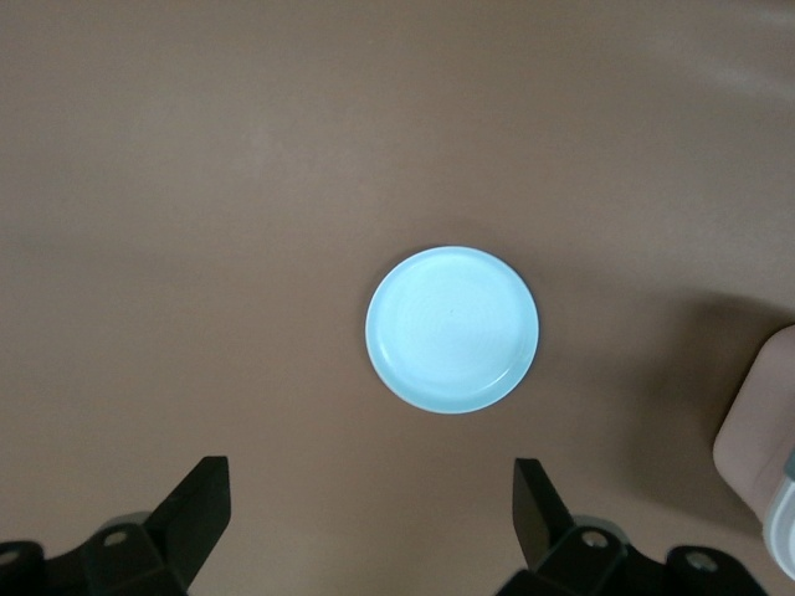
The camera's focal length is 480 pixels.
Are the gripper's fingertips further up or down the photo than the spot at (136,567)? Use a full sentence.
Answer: The gripper's fingertips are further up in the photo.
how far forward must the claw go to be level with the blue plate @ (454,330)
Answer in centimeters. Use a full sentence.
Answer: The gripper's remaining advance to be level with the blue plate @ (454,330) is 37.3 cm.
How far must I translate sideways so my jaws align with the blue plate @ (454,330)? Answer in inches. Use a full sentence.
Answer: The TCP must translate sideways to align with the blue plate @ (454,330), by 2.7 in to the right.
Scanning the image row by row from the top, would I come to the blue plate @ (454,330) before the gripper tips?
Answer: Yes.
